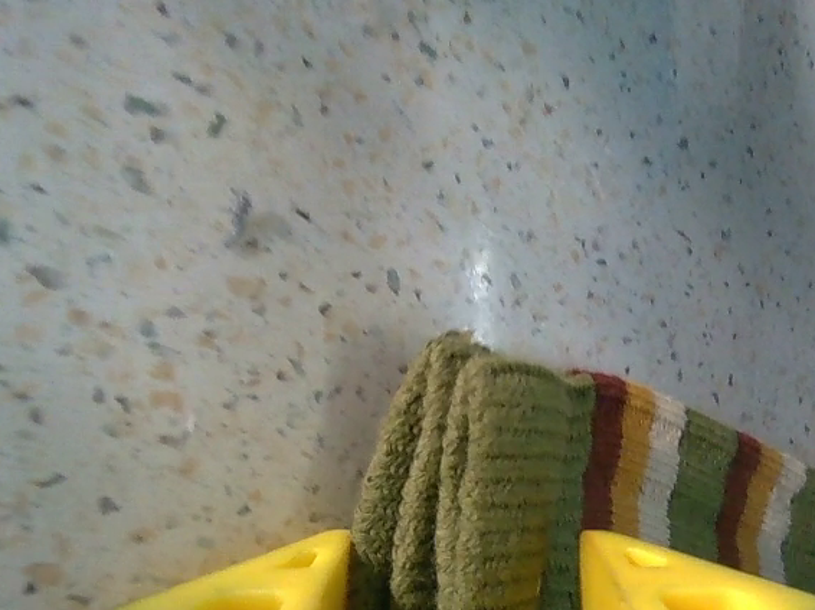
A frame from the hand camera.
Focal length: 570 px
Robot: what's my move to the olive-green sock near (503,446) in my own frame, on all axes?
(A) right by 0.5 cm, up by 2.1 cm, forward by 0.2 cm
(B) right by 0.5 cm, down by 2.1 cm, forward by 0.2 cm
A
